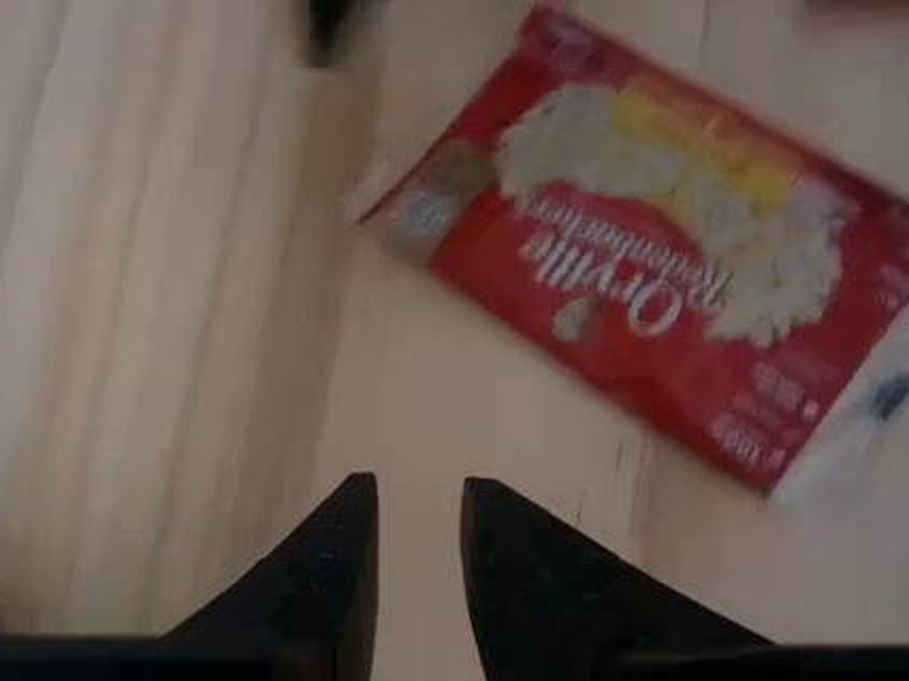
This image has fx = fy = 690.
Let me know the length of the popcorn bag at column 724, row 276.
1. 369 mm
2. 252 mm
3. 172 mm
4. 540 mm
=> 3
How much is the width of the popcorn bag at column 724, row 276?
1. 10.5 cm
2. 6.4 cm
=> 1
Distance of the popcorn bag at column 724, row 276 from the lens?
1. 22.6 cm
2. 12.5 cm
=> 1
